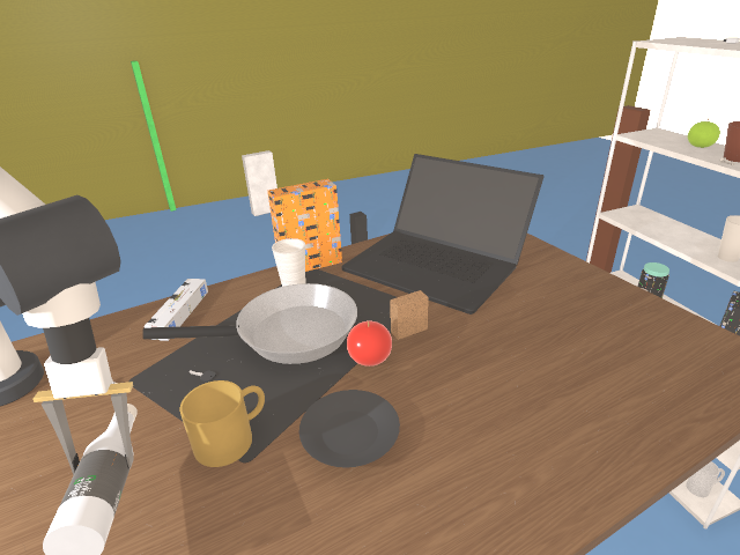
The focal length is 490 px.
Q: The bottle located at (x=91, y=496) closer than 33 cm to the lens? Answer yes or no.
A: No
Q: Check if the box located at (x=179, y=305) is closer to camera than pixel (x=423, y=167). Answer yes or no.
A: Yes
Q: Does the pan located at (x=283, y=324) sit beyond the 45 cm mark from the camera? Answer yes or no.
A: Yes
